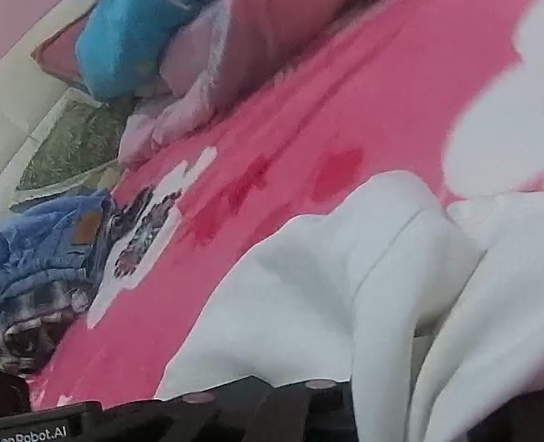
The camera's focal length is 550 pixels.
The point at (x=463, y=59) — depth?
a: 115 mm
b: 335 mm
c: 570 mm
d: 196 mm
b: 335 mm
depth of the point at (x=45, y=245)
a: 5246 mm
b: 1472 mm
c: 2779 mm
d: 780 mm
d: 780 mm
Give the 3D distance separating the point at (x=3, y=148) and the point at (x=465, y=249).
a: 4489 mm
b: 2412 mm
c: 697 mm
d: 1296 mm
d: 1296 mm
